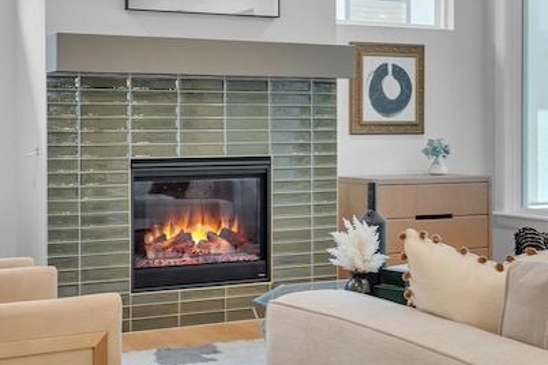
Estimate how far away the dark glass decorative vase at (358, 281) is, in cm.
343.6
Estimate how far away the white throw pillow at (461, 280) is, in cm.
234.6
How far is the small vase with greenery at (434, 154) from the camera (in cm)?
620.3
